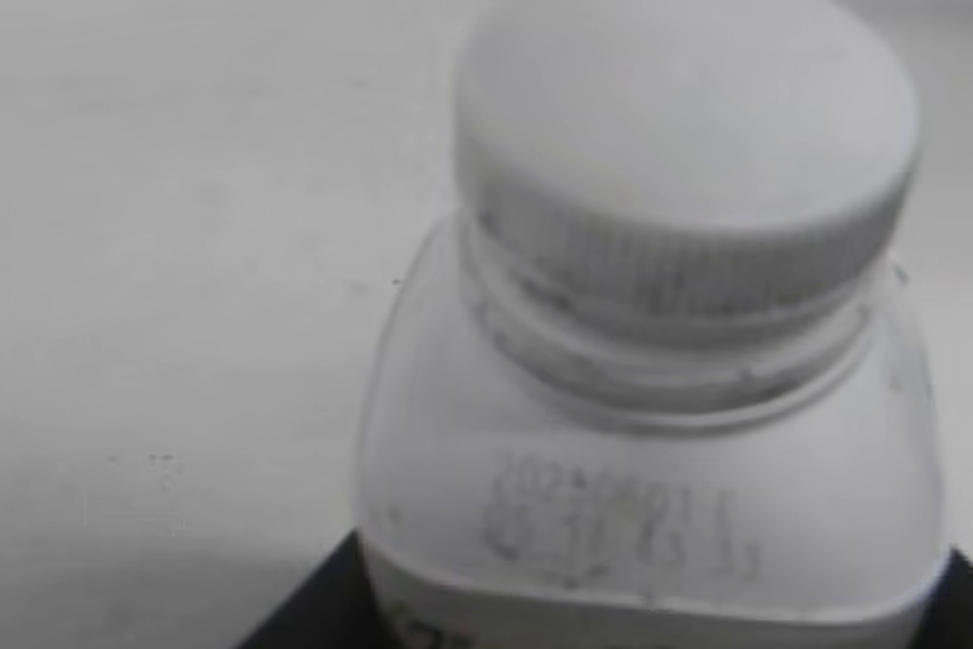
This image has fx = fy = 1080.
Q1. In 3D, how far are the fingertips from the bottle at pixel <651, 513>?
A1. 0.037 m

